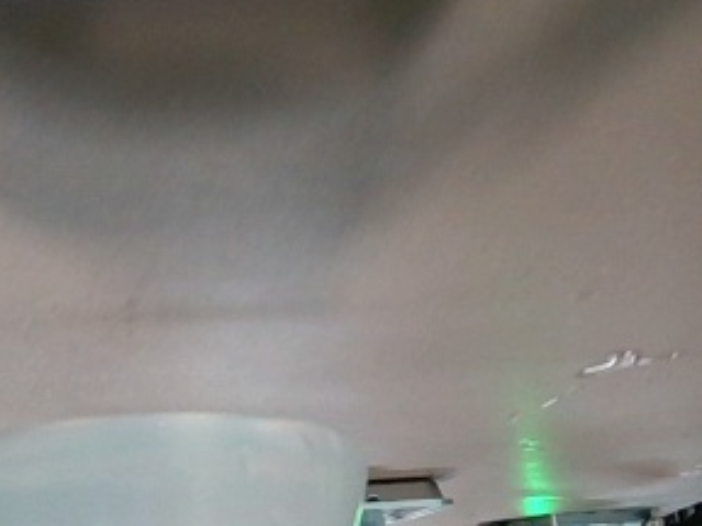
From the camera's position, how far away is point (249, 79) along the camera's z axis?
144 mm

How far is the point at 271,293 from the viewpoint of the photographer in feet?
0.80

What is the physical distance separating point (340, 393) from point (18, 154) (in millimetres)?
234

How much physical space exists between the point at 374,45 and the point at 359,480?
64 millimetres

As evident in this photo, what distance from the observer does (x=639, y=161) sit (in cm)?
19.1

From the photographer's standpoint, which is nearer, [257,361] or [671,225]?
[671,225]

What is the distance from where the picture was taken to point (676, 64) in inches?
6.16

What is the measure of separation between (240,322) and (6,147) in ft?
0.40

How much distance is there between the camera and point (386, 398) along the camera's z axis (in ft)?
1.29

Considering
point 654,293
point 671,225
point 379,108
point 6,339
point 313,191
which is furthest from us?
point 654,293

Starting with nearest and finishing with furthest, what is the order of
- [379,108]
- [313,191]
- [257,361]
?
[379,108] < [313,191] < [257,361]

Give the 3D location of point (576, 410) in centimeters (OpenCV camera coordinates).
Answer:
(10.9, 7.3, 47.2)

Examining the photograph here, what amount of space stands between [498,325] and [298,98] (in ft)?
0.53

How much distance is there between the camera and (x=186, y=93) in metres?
0.15

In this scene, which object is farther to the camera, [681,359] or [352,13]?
[681,359]

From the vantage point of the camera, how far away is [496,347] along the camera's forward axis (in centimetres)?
32.6

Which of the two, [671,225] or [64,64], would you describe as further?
[671,225]

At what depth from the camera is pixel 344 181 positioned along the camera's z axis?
0.18 metres

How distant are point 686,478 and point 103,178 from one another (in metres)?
0.83

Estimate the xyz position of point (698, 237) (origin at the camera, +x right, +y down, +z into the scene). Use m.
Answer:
(0.082, -0.005, 0.238)

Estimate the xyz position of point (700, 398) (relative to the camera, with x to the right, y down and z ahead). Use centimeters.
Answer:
(16.4, 6.5, 46.5)

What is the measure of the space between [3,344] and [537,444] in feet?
1.29

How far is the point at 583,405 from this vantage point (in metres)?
0.46
